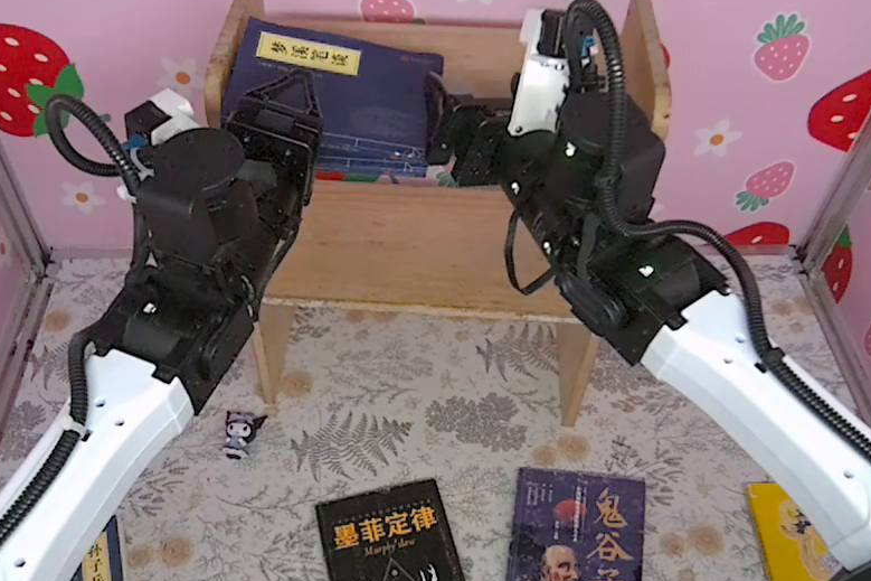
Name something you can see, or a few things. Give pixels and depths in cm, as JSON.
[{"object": "Kuromi toy figurine", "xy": [239, 428], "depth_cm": 101.1}, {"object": "dark old man book", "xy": [575, 565], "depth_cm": 91.2}]
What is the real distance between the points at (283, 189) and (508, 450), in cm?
54.3
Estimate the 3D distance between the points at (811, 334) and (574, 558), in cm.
52.3
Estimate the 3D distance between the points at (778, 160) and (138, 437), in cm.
102.7
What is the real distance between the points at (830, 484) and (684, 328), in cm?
12.3
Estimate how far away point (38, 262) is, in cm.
125.8
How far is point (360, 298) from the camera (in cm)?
90.2
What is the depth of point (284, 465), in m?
1.01
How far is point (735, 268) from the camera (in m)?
0.57
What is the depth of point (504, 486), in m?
0.99
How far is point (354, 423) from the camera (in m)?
1.05
